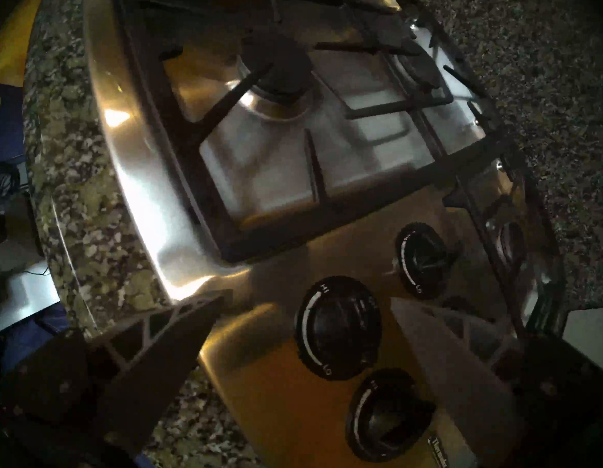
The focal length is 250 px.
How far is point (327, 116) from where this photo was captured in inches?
8.51

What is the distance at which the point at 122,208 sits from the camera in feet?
0.449

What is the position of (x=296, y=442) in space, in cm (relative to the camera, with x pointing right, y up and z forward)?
(-0.3, -12.7, 13.6)

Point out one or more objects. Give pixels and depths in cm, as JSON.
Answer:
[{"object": "black knobs", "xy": [337, 328], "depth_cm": 15.6}]

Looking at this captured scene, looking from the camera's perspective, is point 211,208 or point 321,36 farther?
point 321,36

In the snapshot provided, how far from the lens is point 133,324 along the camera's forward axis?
0.244 feet

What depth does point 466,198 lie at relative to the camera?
0.759ft

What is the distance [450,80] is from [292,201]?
34.2 cm

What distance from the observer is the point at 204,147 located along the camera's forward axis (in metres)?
0.169

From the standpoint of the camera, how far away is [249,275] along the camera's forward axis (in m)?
0.150

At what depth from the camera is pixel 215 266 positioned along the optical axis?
0.144m

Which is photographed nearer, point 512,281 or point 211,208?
point 211,208

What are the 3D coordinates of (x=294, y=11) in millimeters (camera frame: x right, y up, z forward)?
(-8, 220, 217)

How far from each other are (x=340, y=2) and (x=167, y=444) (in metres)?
0.417

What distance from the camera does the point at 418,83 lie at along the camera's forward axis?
29.4 centimetres

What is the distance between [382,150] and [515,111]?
1.195ft

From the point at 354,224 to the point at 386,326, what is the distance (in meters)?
0.081

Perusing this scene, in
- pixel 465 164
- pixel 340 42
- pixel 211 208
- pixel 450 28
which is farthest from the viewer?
pixel 450 28
